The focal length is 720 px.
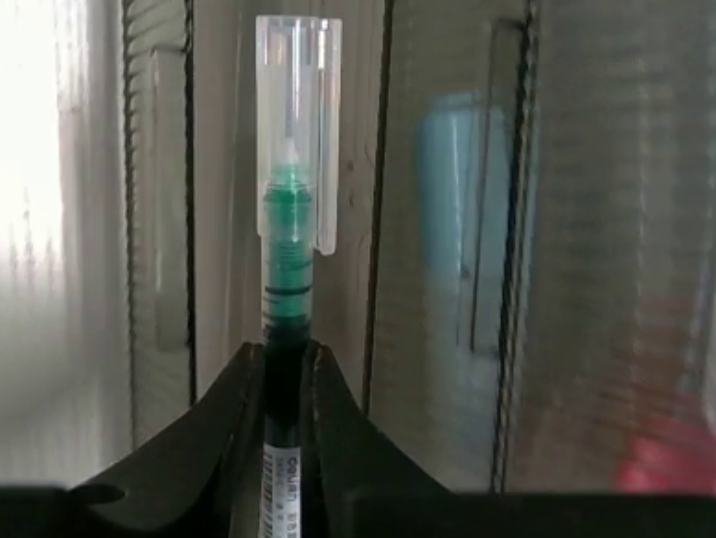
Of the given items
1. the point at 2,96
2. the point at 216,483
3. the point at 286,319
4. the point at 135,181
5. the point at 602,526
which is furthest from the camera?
the point at 135,181

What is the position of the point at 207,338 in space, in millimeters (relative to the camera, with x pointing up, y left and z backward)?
(-22, 49, -232)

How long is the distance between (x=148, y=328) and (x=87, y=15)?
94mm

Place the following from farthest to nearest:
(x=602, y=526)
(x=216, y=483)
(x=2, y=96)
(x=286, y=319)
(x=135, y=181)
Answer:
(x=135, y=181), (x=2, y=96), (x=286, y=319), (x=216, y=483), (x=602, y=526)

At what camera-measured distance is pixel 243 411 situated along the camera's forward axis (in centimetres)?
10.5

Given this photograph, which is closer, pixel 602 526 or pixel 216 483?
pixel 602 526

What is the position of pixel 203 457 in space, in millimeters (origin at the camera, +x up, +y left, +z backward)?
(-23, 19, -87)

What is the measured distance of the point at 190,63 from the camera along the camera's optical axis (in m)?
0.22

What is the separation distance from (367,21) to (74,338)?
145 mm

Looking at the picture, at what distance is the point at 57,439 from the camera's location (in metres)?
0.21

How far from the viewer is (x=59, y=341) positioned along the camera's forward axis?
20.6 centimetres

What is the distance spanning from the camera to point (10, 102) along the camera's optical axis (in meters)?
0.19

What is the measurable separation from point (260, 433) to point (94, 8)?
5.87 inches

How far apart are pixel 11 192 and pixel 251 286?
0.261ft

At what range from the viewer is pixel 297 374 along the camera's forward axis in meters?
0.13

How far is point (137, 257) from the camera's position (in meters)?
0.22

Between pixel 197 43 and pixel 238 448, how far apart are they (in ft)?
0.54

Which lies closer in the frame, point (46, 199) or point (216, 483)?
point (216, 483)

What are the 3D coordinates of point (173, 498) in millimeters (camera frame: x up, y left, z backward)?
(-23, 19, -72)

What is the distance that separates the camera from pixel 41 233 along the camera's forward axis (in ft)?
0.66

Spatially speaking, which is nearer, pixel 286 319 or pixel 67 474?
pixel 286 319

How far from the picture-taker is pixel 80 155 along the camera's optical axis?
0.673 ft

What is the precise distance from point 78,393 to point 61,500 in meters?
0.19
